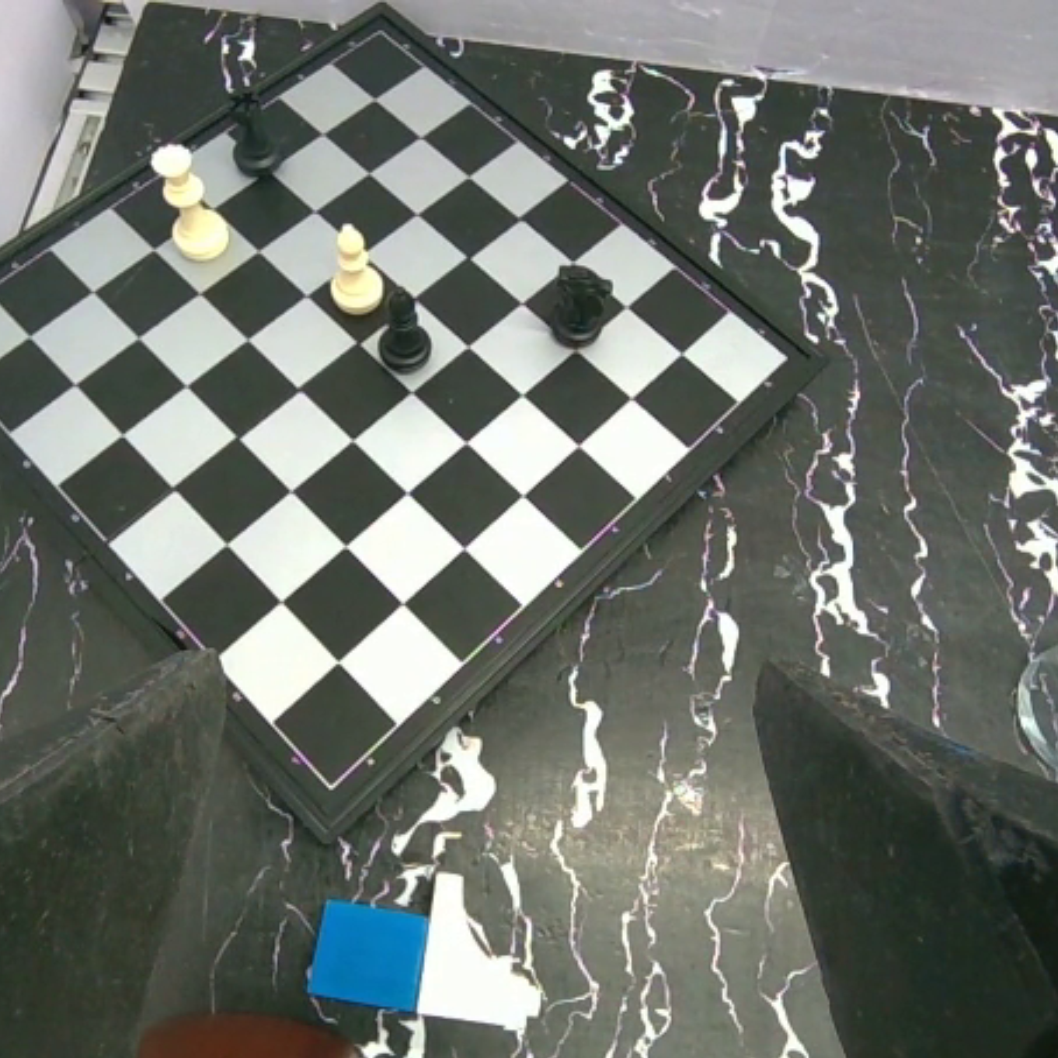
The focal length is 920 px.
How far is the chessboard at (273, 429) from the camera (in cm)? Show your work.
Real size ~ 30.4 cm
Opposite edges: (112, 579), (567, 158)
Size in pixels = sqrt((567 - 112)**2 + (579 - 158)**2) = 620 px
Distance from the camera = focal length * real size / size in pixels = 920 * 30.4 / 620 = 45.1 cm
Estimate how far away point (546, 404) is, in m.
0.417
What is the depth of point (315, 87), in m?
0.479
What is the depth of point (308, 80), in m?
0.480
